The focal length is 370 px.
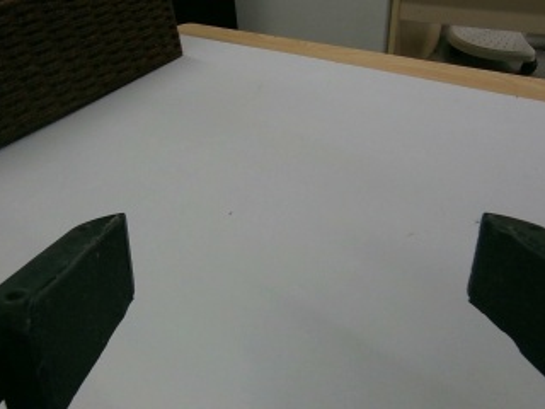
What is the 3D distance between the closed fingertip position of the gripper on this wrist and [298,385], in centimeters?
11.0

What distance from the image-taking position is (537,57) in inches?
63.70

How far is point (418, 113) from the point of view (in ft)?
1.168

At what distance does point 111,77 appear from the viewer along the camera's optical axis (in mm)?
454

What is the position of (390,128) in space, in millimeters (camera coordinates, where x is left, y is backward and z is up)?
(-109, -342, 70)

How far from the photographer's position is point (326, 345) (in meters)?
0.197

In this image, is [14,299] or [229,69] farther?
[229,69]

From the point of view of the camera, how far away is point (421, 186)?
0.280 meters

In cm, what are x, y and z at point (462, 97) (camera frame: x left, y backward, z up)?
(-18.8, -36.8, 10.6)

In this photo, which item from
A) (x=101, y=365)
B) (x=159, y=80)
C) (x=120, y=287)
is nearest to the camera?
(x=120, y=287)

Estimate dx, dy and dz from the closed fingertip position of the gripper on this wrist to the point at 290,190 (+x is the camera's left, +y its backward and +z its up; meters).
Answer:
(-0.007, -0.180, 0.018)

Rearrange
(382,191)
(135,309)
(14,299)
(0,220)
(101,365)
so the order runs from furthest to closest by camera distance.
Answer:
1. (0,220)
2. (382,191)
3. (135,309)
4. (101,365)
5. (14,299)

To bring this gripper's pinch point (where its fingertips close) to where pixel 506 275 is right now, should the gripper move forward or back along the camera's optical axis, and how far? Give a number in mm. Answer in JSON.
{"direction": "back", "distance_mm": 34}

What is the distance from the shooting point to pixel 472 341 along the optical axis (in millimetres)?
191

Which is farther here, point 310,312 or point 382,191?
point 382,191

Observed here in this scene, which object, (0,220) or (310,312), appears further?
(0,220)

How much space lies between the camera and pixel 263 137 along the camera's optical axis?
35.3 centimetres

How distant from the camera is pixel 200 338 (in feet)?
0.681

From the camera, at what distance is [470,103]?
14.16 inches

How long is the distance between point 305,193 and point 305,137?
78 mm

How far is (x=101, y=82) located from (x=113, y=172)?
0.571 ft

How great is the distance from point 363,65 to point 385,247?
31.7 centimetres

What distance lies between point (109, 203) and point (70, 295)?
25.6 cm

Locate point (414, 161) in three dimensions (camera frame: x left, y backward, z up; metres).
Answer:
(-0.116, -0.304, 0.035)

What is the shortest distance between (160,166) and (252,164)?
0.085 m

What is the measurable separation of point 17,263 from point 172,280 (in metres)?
0.122

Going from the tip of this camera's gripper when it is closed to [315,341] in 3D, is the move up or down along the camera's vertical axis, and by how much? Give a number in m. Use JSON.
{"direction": "down", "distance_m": 0.067}
